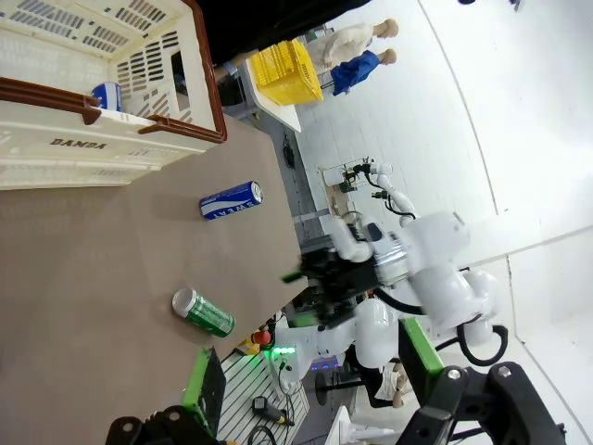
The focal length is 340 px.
Q1. How far from the camera would you say the spot at (162,162) is? Roughly is fine.
A1. 46 centimetres

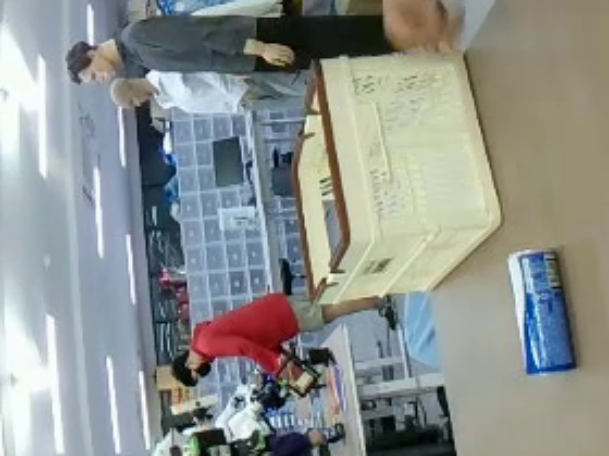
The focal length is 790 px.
Q2. How far from the camera would you say the spot at (403,248) is? Roughly is fine.
A2. 101 centimetres

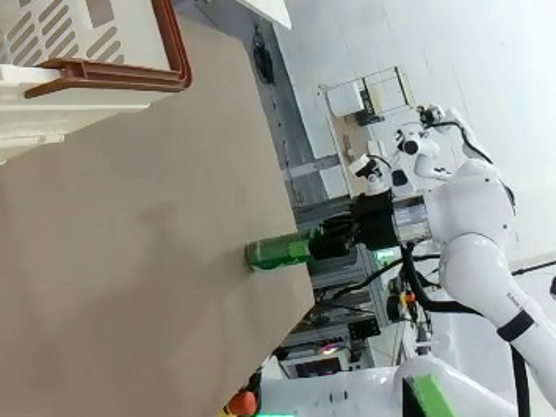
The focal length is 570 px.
Q3. How far from the camera would you say the spot at (232,13) is? Roughly is fine.
A3. 377 centimetres

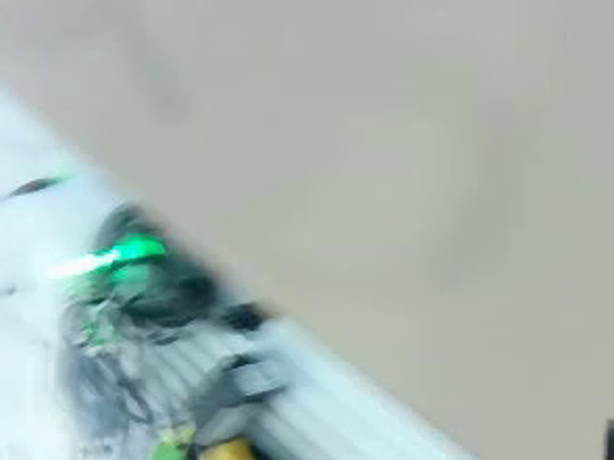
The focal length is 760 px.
Q4. How far from the camera would you say the spot at (148,1) is? Roughly is fine.
A4. 51 centimetres

